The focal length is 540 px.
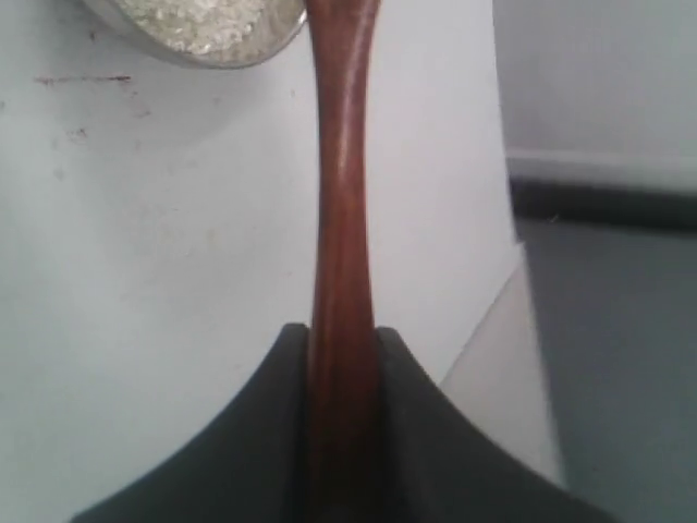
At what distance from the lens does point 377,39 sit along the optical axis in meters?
0.448

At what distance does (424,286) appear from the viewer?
21.57 inches

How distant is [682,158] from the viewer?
807 millimetres

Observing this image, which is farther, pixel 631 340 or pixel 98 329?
pixel 631 340

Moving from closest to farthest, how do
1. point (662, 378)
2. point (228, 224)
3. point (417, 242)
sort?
point (228, 224), point (417, 242), point (662, 378)

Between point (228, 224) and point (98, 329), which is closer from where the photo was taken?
point (98, 329)

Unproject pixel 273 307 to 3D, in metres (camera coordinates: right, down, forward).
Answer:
(-0.052, 0.051, 0.380)

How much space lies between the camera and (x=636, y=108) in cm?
82.5

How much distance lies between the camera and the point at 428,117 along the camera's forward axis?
52.8 cm

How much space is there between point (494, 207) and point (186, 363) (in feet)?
1.529

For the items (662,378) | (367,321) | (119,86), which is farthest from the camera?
(662,378)

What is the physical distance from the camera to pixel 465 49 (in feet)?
1.888

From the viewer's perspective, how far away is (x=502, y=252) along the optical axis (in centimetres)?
70.7

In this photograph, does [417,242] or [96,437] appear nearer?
[96,437]

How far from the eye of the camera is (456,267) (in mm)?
604

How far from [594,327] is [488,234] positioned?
37.8cm

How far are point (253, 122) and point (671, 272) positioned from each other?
75.9 cm

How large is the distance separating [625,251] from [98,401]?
0.828m

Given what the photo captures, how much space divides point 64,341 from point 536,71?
834mm

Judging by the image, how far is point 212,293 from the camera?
1.105ft

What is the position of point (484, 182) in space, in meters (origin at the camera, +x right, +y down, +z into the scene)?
(0.164, -0.064, 0.645)

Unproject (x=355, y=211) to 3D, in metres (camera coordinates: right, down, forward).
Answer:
(0.002, -0.004, 0.099)

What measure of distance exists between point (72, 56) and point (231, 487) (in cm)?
25.4
